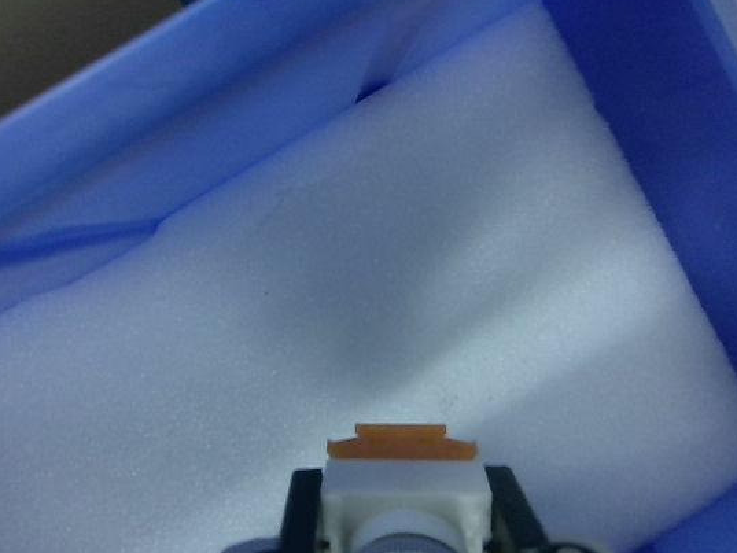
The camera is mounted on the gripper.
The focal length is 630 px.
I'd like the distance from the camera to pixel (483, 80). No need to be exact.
The z-distance from the camera to pixel (483, 80) is 0.22 meters.
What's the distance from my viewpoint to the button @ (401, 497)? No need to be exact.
The button @ (401, 497) sits 0.13 meters from the camera.
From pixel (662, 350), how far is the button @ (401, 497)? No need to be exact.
Straight-line distance, pixel (662, 350) to the button @ (401, 497): 0.14 meters.
